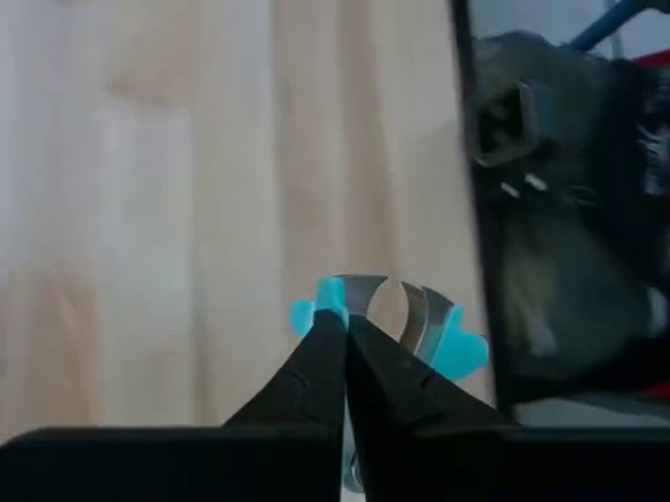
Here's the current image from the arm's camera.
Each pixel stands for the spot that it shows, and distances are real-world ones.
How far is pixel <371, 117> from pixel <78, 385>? Around 22.1 centimeters
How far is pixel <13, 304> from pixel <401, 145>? Around 23.1 centimeters
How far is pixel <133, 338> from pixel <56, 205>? Around 7.1 centimeters
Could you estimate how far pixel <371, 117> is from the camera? Around 28.9 centimeters
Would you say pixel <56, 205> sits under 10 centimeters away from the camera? No
